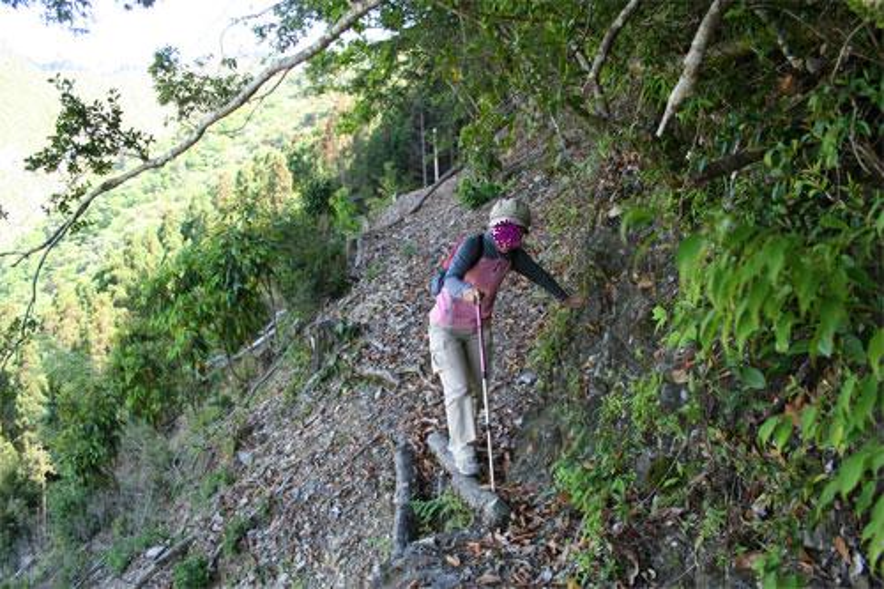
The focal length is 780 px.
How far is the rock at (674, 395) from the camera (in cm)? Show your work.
Edges: (659, 397), (689, 397)
Real size ≈ 17.9 cm
Apparent size = 689 - 659 = 30 px
Distance from the camera = focal length × real size / apparent size = 780 × 17.9 / 30 = 465.4 cm
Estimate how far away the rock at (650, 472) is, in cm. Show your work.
Edges: (652, 451), (652, 489)
Real size ≈ 22.1 cm
Apparent size = 489 - 451 = 38 px
Distance from the camera = focal length × real size / apparent size = 780 × 22.1 / 38 = 453.6 cm
